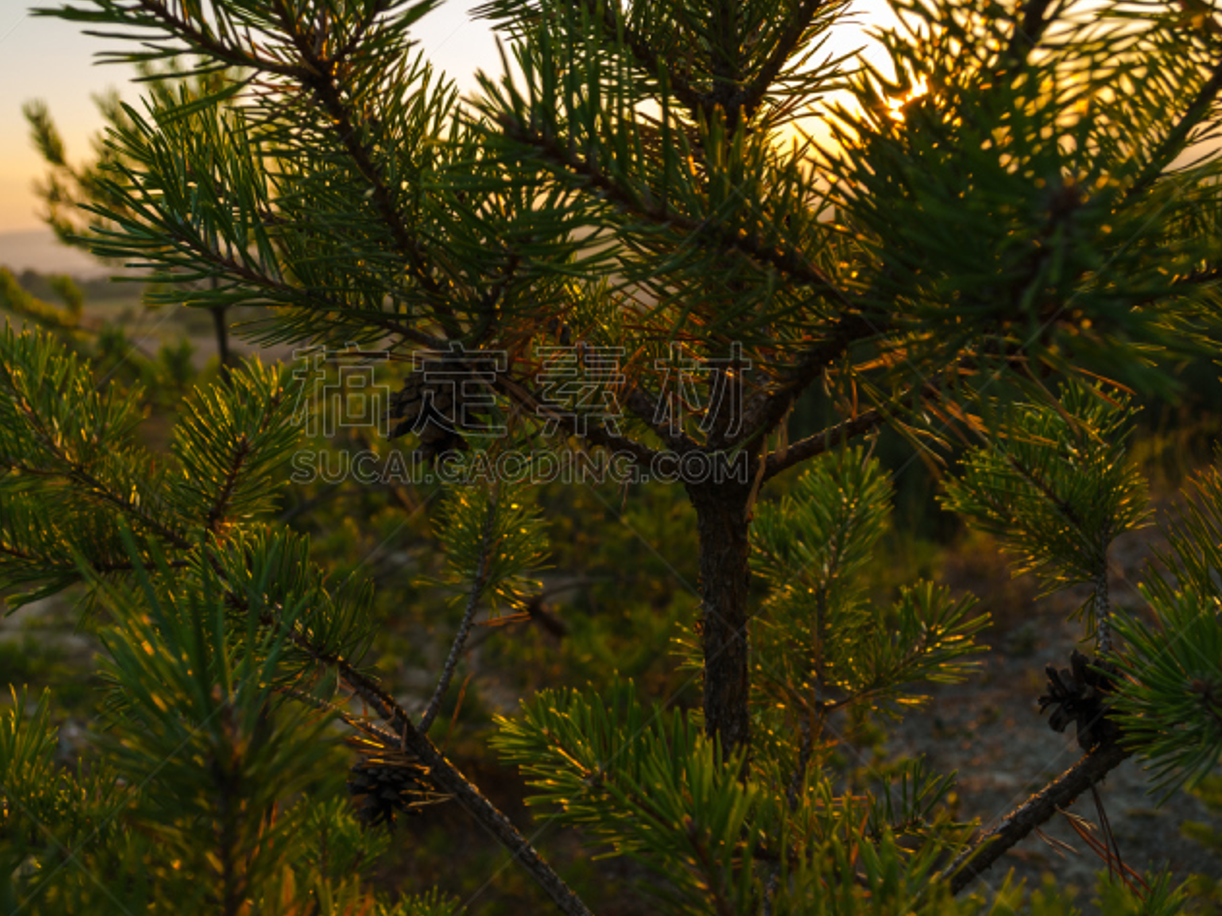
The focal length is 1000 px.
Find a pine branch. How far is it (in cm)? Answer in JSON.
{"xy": [465, 796], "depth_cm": 47.8}
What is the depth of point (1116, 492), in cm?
53.2
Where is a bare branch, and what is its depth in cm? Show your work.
Location: (1033, 814)
Edges: (947, 882), (1120, 746)
Span in the image = √((1120 − 947)² + (882 − 746)²) = 220 px
Physical span ≈ 9.8 cm
Depth = focal length × physical span / span in the image = 1000 × 9.8 / 220 = 44.5 cm
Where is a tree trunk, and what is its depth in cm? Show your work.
Location: (725, 609)
Edges: (721, 483), (729, 752)
Span in the image = √((729 − 721)² + (752 − 483)²) = 269 px
Physical span ≈ 14.0 cm
Depth = focal length × physical span / span in the image = 1000 × 14.0 / 269 = 52.0 cm
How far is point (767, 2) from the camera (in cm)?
48.0
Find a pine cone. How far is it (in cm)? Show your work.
Location: (1081, 700)
Edges: (1073, 649), (1095, 748)
Span in the image = √((1095 − 1073)² + (748 − 649)²) = 101 px
Physical span ≈ 4.7 cm
Depth = focal length × physical span / span in the image = 1000 × 4.7 / 101 = 46.5 cm
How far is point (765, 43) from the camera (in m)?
0.484
